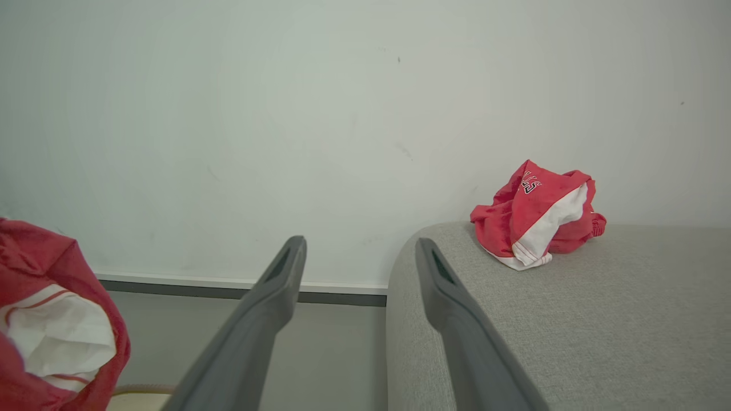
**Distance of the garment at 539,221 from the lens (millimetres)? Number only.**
325

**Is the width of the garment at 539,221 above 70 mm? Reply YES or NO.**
YES

